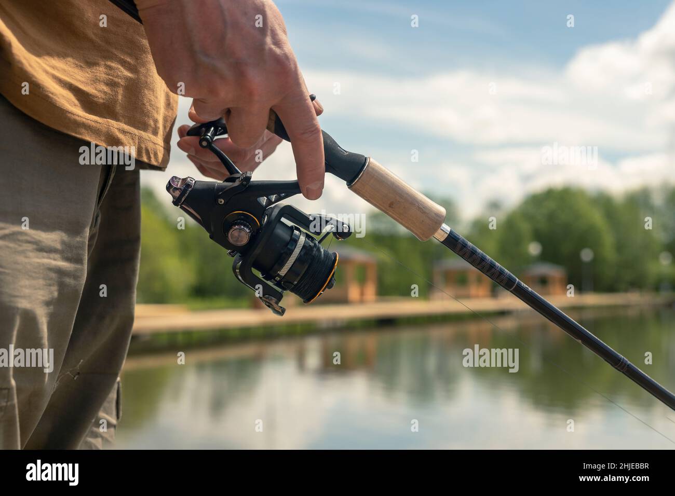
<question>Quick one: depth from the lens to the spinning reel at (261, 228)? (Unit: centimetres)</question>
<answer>roughly 61.9 centimetres</answer>
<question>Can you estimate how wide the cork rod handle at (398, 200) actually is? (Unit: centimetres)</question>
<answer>roughly 2.4 centimetres</answer>
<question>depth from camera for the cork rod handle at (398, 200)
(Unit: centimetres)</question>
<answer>roughly 63.7 centimetres</answer>
